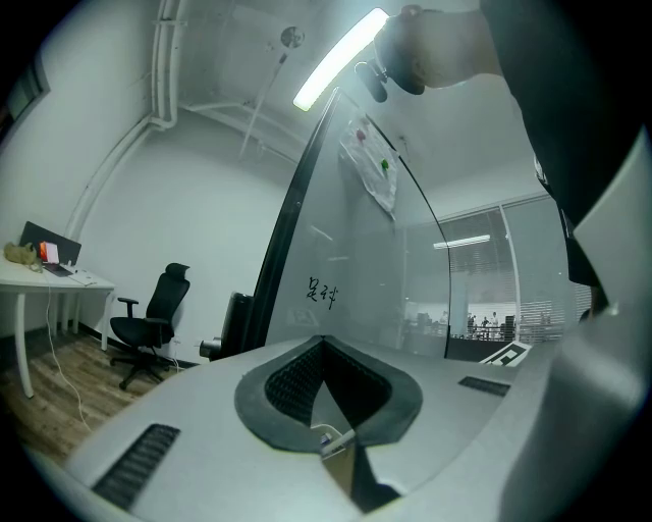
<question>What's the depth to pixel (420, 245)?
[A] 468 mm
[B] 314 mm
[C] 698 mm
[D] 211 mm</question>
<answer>A</answer>
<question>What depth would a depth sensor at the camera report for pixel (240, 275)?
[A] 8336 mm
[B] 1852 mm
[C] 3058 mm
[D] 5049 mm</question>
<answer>B</answer>
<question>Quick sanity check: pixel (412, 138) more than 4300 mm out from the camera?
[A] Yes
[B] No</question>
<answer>B</answer>
